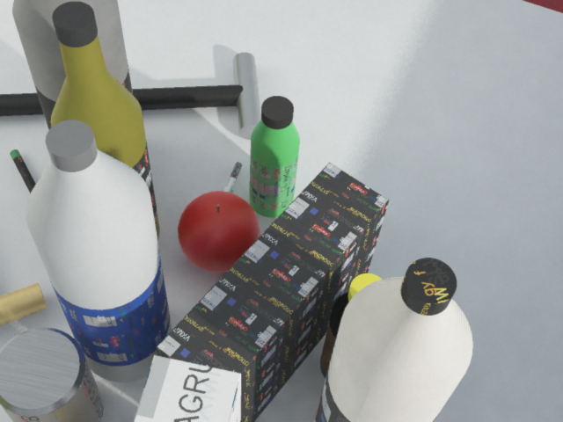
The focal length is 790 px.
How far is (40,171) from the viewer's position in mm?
859

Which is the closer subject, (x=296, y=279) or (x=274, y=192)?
(x=296, y=279)

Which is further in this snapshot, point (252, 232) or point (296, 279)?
point (252, 232)

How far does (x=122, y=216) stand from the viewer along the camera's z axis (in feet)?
1.769

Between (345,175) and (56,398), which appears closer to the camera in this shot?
(56,398)

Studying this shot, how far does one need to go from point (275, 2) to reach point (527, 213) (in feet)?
1.373

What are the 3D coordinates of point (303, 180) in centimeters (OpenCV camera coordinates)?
(2.5, -3.3, 87.0)

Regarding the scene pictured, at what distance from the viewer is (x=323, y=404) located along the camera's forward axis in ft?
2.034

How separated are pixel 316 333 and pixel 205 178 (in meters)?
0.233

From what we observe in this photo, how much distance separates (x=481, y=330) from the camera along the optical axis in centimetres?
78.3

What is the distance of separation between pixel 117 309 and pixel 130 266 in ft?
0.184

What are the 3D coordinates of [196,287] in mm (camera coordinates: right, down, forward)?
(-85, 76, 793)

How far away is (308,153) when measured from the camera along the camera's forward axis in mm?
891

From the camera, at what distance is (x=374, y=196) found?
2.187 ft

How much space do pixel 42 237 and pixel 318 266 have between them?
0.697 feet

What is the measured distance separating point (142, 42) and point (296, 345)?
46.8 centimetres

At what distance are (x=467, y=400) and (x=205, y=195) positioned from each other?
31.6cm

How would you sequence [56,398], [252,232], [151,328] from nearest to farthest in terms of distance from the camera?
1. [56,398]
2. [151,328]
3. [252,232]

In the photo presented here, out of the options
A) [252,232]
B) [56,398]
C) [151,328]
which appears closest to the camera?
[56,398]

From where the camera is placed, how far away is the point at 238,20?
3.278ft

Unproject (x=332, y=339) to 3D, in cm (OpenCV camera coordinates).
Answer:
(4.3, 11.1, 67.8)

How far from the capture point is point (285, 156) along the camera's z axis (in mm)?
754

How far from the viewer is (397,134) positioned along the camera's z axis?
91.2 cm
